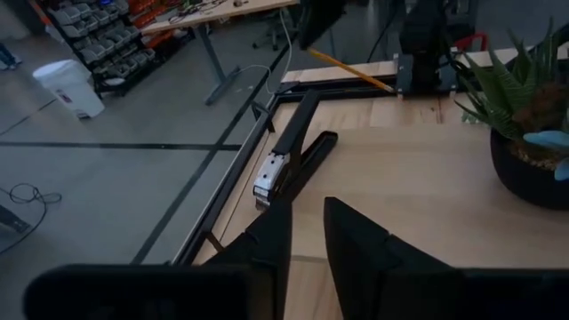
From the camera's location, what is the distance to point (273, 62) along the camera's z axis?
10.852 feet

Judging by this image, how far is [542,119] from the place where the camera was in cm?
20.6

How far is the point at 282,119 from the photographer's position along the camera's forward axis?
0.731 meters

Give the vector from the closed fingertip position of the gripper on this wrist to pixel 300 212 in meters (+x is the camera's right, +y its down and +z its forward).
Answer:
(0.005, 0.035, 0.206)

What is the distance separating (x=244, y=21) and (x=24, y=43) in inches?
141.95

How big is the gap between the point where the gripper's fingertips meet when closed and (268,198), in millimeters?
190

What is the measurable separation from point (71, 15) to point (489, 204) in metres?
4.269

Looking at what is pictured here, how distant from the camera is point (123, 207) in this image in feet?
6.698

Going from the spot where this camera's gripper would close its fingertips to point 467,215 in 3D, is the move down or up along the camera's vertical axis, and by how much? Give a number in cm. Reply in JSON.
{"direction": "down", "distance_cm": 3.0}

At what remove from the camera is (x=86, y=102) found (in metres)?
3.354

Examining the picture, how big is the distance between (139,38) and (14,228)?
2948mm

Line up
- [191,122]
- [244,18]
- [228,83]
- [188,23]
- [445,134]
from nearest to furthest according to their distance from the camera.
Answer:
[445,134] < [188,23] < [191,122] < [228,83] < [244,18]

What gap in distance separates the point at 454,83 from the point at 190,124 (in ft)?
7.954

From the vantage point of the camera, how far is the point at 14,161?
9.996ft

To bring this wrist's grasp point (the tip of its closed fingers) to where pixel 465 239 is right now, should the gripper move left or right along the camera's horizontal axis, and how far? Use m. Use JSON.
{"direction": "right", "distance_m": 0.145}

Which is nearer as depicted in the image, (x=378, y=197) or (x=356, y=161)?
(x=378, y=197)

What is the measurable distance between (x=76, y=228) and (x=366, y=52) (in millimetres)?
2802

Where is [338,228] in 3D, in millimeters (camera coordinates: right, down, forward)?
(15, 20, 86)

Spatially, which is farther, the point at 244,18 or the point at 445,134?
the point at 244,18

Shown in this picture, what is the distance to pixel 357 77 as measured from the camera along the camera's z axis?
76.6 cm

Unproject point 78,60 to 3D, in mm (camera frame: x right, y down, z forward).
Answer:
(-2556, -1265, 3499)

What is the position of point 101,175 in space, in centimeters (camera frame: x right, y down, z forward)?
(-157.0, 10.8, 242.6)

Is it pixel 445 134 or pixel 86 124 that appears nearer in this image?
pixel 445 134

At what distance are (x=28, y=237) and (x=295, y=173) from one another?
259.6 centimetres

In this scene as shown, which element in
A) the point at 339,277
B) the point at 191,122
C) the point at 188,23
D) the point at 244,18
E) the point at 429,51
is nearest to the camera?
the point at 339,277

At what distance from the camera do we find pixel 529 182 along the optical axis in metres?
0.233

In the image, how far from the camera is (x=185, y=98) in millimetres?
3185
